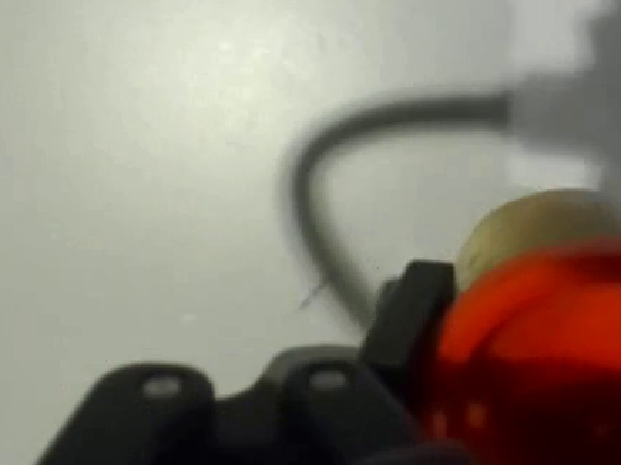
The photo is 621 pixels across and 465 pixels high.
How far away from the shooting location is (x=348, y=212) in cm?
20.2

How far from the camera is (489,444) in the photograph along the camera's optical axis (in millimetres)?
137

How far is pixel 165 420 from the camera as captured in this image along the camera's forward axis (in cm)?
11.5

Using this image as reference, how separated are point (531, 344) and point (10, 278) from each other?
4.73 inches

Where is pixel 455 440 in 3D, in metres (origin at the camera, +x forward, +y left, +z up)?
(0.136, -0.019, -0.027)

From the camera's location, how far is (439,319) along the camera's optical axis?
143 millimetres

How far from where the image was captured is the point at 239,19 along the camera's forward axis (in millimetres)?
201

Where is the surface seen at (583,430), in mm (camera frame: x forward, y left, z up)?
(137, -36, -26)

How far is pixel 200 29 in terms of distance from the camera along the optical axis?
202 millimetres

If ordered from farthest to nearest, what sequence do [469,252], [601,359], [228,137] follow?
[228,137]
[469,252]
[601,359]

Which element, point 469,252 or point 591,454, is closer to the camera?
point 591,454

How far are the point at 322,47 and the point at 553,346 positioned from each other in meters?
0.09

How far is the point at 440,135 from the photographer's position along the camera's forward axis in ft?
0.64

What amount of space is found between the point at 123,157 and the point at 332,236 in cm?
4.4

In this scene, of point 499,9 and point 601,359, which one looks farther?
point 499,9

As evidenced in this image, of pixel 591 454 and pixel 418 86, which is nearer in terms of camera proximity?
pixel 591 454

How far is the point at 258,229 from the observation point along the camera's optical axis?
206 millimetres

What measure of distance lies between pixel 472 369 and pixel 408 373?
0.039ft

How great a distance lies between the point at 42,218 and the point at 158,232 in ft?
0.08

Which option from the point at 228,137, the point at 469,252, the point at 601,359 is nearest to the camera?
the point at 601,359

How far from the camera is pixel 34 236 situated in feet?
0.70

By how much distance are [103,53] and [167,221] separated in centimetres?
3.5

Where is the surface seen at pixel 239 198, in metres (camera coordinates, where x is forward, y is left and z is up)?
(0.206, 0.014, 0.007)
